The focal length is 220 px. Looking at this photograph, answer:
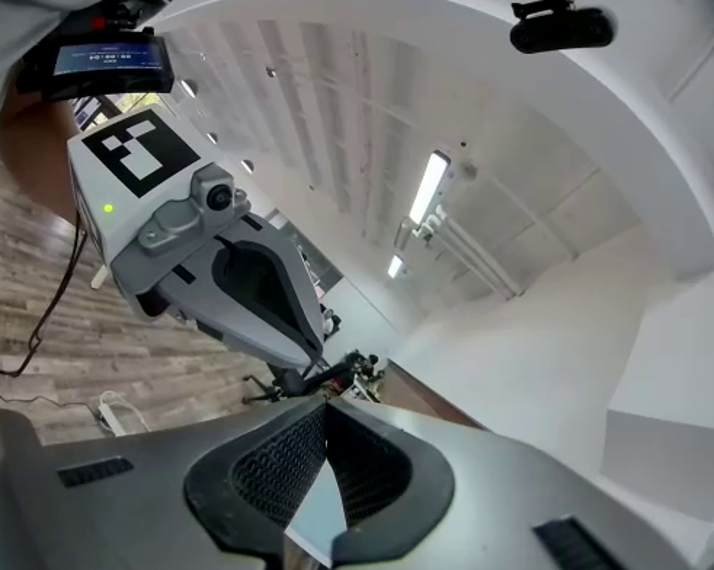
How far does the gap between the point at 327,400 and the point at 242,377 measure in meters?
2.40

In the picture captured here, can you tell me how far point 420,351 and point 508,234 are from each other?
7.081 feet

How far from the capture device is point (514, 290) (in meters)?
2.08

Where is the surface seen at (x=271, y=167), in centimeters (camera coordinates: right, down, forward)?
(-223.2, -318.3, 526.4)

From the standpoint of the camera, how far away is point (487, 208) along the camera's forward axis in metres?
2.12

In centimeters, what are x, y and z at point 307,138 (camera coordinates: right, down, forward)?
(-89.8, -287.8, 381.3)

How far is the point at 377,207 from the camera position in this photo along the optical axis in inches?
165.77

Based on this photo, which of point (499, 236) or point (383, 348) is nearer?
point (499, 236)

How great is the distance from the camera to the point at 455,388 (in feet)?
5.54

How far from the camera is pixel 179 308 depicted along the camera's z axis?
98 millimetres

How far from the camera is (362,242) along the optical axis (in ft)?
18.24

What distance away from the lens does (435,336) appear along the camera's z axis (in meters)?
3.50

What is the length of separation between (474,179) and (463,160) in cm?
18.2

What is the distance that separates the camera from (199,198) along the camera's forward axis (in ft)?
0.34

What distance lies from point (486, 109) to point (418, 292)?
3.89 metres

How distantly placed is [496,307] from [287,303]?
276.9cm

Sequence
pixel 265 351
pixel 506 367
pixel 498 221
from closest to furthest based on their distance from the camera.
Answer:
pixel 265 351, pixel 506 367, pixel 498 221

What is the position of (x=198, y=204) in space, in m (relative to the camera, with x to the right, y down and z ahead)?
(-0.091, -0.048, 0.105)

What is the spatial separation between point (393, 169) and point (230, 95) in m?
3.86

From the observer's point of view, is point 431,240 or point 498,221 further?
point 431,240

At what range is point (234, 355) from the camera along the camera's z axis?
2.20 m

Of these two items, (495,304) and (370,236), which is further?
(370,236)

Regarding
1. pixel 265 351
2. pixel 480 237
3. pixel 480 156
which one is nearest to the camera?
pixel 265 351
